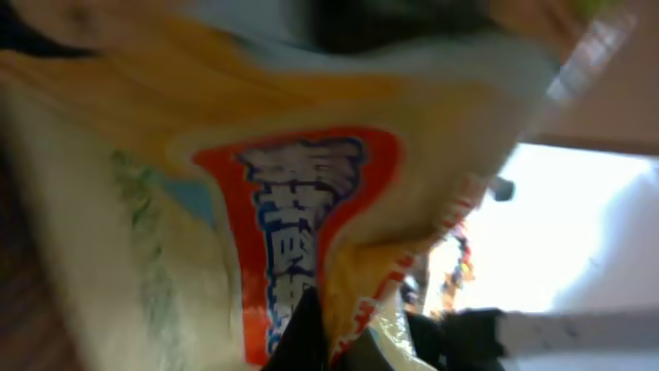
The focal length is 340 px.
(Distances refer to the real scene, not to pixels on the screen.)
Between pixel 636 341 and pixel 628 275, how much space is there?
3.989 feet

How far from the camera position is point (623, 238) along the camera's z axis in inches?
47.42

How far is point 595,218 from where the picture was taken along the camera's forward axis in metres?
1.249

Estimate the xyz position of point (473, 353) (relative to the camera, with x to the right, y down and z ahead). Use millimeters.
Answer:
(150, 177, 350)

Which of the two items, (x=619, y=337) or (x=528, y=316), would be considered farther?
(x=528, y=316)

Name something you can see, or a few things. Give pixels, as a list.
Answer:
- packet (257, 186)

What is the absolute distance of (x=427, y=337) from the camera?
0.387 m

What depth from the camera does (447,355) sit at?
14.66 inches

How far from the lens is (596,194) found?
1224mm

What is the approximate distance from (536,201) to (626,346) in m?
1.168

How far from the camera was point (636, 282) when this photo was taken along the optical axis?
1.163 meters

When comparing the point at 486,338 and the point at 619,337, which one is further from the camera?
the point at 486,338

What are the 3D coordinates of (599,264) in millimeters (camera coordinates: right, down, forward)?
(1001, 290, 1232)

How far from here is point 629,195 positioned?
118.6 cm

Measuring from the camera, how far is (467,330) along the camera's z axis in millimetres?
371

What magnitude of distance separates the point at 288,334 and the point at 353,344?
0.045 ft

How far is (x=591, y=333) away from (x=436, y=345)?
0.491 ft
